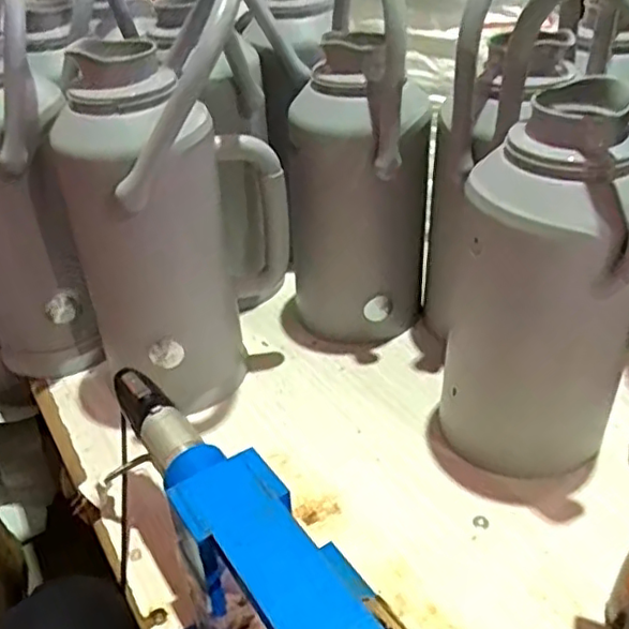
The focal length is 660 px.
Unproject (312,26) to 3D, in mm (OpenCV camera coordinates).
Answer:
(-3, -352, 802)

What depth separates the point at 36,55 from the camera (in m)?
0.734

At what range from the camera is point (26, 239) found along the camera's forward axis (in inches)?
27.72

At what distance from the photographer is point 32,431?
1.422 meters

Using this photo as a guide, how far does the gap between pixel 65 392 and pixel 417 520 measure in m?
0.426

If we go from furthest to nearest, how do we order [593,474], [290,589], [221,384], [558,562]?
[221,384] → [593,474] → [558,562] → [290,589]

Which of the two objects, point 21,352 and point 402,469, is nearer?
point 402,469

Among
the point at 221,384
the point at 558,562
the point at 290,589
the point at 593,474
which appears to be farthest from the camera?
the point at 221,384

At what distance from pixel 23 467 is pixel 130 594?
993 millimetres

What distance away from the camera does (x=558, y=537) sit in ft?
2.005

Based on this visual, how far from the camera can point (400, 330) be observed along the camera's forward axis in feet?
2.706

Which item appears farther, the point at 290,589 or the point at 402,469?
the point at 402,469

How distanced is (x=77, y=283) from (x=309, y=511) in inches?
14.87

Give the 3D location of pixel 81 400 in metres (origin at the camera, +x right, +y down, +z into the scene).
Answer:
(-0.296, 0.109, 0.819)

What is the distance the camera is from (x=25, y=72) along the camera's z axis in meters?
0.581

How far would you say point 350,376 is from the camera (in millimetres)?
793

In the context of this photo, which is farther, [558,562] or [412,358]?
[412,358]

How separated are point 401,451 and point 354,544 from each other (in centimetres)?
12.6

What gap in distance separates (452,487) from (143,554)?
0.304 m

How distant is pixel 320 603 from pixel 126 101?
43.2 cm

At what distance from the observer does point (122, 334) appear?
803mm

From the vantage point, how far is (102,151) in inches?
22.82

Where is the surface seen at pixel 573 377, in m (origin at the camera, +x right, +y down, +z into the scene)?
(0.224, 0.055, 0.586)
